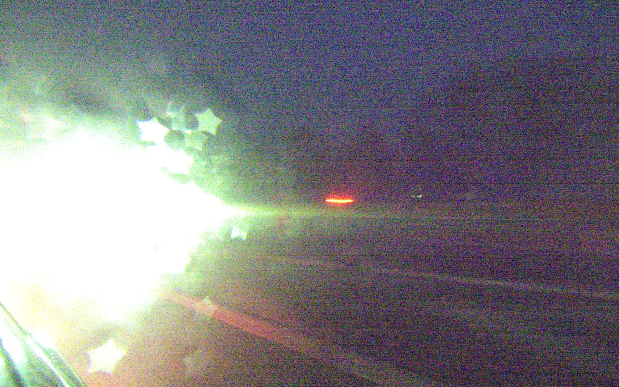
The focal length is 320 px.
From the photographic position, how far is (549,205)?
14.5 m

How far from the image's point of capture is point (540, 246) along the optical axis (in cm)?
779

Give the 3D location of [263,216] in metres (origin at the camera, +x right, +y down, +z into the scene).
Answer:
(-2.60, 1.49, 20.23)

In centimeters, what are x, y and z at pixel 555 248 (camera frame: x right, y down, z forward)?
(579, 127, 744)

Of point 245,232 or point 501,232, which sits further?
point 245,232

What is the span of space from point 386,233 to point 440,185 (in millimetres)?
42903

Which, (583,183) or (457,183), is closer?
(583,183)

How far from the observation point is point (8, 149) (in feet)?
10.8

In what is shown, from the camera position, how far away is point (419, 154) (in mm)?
49077

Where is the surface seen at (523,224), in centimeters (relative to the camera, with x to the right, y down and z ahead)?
(824, 118, 1214)

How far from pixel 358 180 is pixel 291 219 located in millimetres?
34947

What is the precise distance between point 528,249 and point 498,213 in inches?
348

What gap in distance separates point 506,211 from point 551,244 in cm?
826

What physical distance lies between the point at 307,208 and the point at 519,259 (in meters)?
15.3

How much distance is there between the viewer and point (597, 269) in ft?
18.5

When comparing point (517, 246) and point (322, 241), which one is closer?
point (517, 246)

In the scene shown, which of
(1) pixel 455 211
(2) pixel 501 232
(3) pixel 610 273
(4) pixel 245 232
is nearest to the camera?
(3) pixel 610 273

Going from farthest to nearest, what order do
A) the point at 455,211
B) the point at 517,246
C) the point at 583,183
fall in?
the point at 583,183
the point at 455,211
the point at 517,246

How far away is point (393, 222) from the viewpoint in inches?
569

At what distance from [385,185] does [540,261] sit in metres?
45.1

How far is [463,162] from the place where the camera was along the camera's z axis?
5168 cm

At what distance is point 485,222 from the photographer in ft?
43.0

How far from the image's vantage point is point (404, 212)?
58.3 feet
